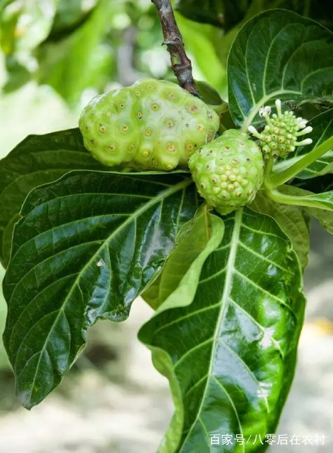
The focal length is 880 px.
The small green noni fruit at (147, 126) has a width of 5 cm.
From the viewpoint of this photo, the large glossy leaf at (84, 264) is 53 cm away.
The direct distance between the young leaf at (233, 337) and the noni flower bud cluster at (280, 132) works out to 12 cm.
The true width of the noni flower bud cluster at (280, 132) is 3 cm.
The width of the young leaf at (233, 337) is 8 cm.
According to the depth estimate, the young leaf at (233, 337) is 50 cm from the camera.
